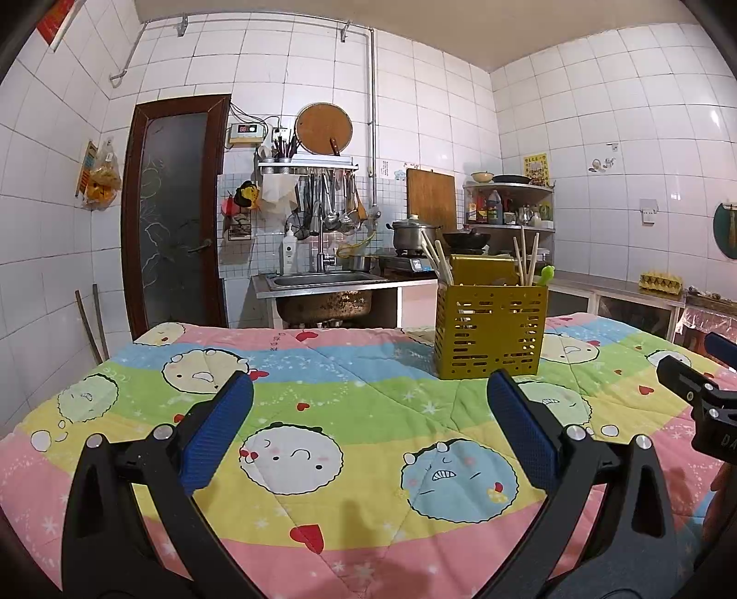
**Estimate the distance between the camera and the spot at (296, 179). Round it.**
5 feet.

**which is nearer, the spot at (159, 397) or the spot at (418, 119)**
The spot at (159, 397).

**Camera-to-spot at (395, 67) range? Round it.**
5 feet.

